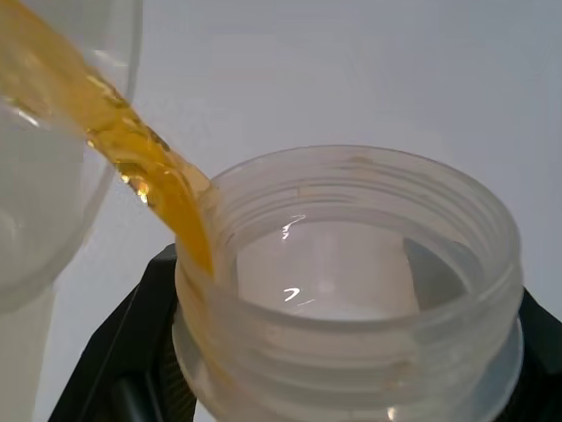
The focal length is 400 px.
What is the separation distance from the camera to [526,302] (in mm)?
73

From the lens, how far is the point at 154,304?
6.7 centimetres

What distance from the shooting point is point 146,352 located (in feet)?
0.20

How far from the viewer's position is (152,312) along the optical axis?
66 millimetres

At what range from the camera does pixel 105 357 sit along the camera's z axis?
62 mm

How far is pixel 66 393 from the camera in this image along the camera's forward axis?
6.0cm

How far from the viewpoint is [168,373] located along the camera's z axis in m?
0.06
